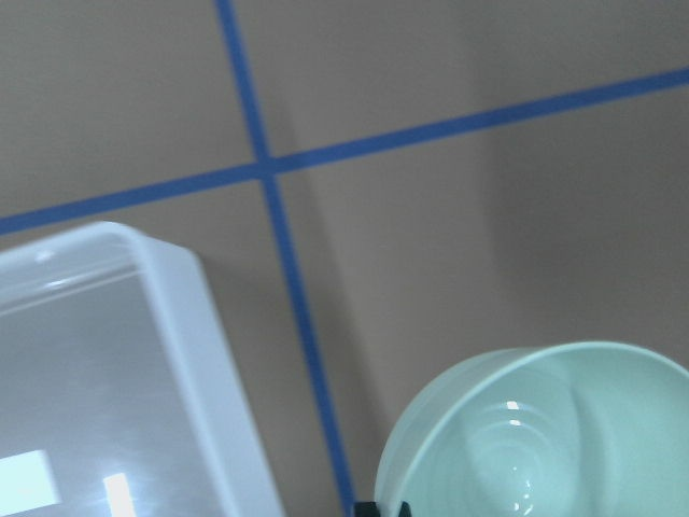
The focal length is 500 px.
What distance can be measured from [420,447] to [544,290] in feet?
0.618

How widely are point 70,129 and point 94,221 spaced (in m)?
0.057

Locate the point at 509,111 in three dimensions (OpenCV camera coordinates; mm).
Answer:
(102, -93, 311)

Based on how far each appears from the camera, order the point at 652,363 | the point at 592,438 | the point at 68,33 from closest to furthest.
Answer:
the point at 652,363, the point at 592,438, the point at 68,33

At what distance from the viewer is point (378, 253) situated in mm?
311

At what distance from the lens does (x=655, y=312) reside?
31.9 centimetres

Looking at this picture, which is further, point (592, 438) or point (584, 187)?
point (584, 187)

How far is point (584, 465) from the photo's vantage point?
0.204 meters

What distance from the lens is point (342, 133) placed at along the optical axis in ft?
1.012

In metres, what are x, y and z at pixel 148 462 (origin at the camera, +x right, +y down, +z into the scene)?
(-0.122, 0.125, 0.311)

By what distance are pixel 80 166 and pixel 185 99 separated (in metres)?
0.076

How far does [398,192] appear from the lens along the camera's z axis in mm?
311

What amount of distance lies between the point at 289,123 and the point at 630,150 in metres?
0.215

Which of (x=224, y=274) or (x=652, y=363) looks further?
(x=224, y=274)

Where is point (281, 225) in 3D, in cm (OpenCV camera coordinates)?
(-3.9, -2.2, 30.9)

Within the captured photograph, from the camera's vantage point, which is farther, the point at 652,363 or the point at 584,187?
the point at 584,187

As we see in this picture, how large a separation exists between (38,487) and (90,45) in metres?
0.274

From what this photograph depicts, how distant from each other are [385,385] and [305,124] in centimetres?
16.9

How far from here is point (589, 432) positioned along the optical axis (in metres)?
0.202

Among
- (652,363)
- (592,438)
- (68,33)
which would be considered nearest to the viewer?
(652,363)

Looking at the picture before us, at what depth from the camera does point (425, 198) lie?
311 millimetres

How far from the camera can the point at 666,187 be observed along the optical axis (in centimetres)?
31.7

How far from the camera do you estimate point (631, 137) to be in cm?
31.5
